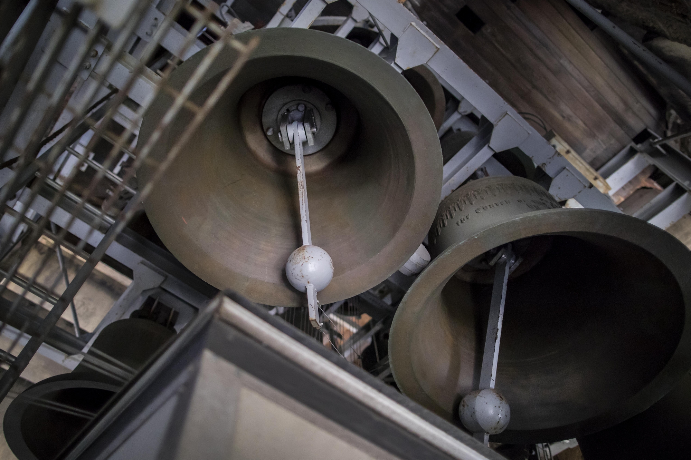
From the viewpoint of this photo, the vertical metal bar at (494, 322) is 2.92 m away.
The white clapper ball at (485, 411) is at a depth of 2.72 m.
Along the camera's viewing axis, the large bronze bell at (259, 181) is 3.06 m out.
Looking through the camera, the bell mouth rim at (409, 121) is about 2.60 m away.
